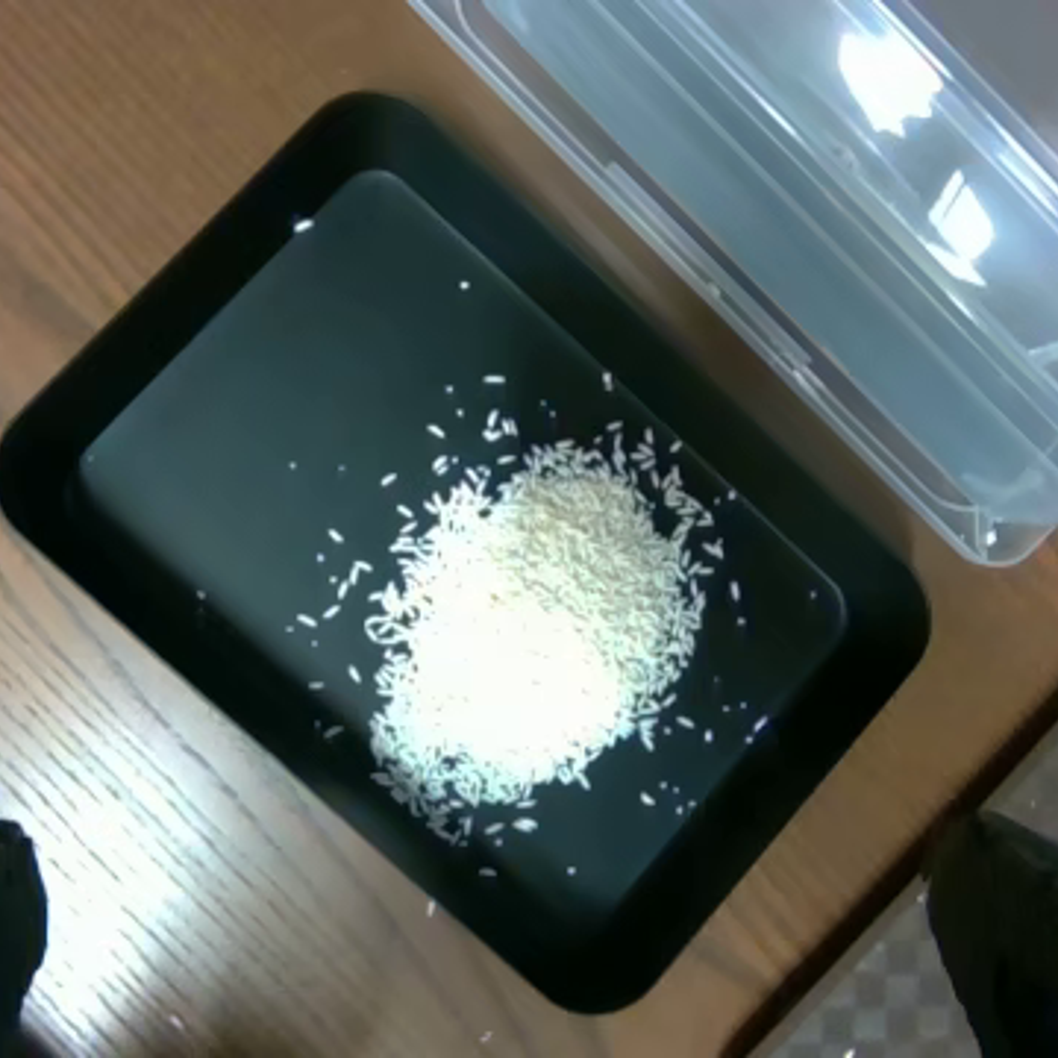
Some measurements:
- Measure the width of the black tray from the image.
- Around 20.4cm, I'd say.
- Compute the depth of the black tray in camera coordinates.
- I'd estimate 34.8cm.
- From end to end, how long is the black tray?
- It's about 29.5cm long.
